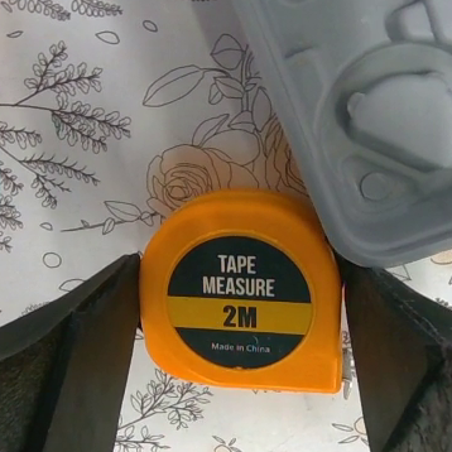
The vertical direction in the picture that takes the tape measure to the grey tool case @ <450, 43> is up.
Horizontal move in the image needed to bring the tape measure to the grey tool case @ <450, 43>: right.
